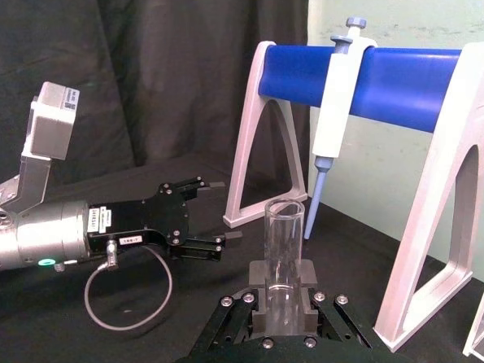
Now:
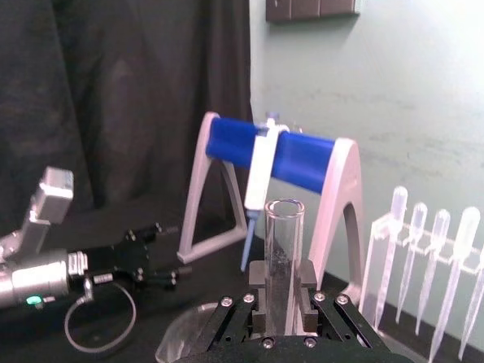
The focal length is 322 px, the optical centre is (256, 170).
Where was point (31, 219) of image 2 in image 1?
[26, 153]
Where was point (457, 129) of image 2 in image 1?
out of view
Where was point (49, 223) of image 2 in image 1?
[49, 159]
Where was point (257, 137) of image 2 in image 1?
[333, 54]
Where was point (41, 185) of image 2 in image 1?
[32, 103]
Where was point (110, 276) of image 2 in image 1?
[139, 238]
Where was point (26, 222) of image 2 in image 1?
[21, 159]
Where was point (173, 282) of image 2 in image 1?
[218, 248]
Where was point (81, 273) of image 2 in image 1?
[103, 232]
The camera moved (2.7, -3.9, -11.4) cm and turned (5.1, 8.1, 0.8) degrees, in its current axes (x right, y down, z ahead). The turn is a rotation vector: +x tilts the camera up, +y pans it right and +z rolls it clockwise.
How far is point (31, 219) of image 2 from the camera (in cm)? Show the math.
Match in image 1: (26, 153)
Lens distortion: small
Corrected for the turn = (26, 153) rotated by (-5.1, -8.1, -0.8) degrees = (-51, 185)
Parallax in x = -51 - 31 = -82 px
Pixels from centre = -51 - 256 = -307 px
Depth = (focal length * move right - pixels from centre * move ahead) / parallax = (322 * 2.7 - (-307) * (-11.4)) / (-82) = (869.4 - 3499.8) / (-82) = -2630.4 / (-82) = 32.1 cm
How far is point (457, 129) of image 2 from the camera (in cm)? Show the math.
Match in image 1: out of view, so can't triangulate
Estimated depth ~ 64.7 cm
